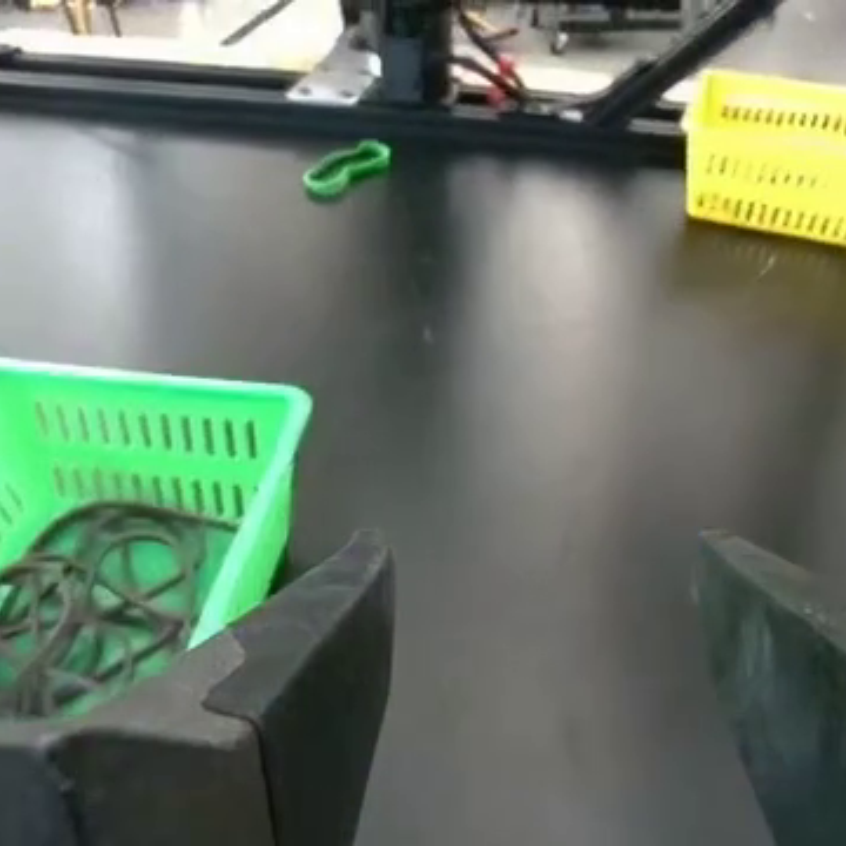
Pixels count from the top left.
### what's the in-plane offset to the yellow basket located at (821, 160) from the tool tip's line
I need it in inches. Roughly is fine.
7 in right, 2 in up.

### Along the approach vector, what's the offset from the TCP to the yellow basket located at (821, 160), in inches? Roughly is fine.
13 in.

